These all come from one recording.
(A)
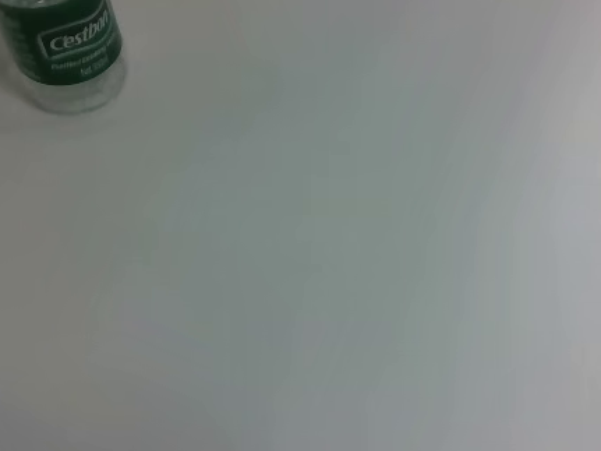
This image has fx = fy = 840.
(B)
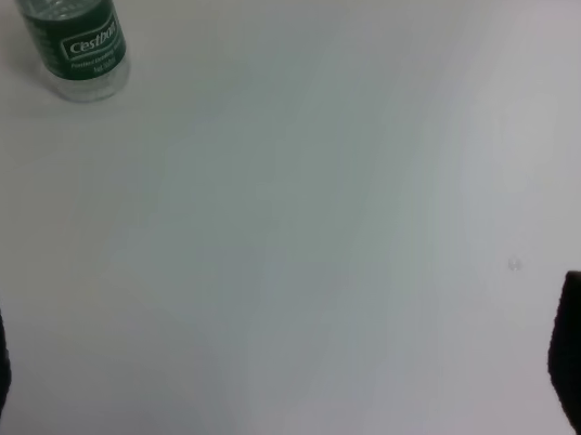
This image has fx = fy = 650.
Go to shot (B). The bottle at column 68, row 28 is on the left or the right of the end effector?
left
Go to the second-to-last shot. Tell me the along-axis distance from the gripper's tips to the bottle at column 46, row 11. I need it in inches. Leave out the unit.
12.4
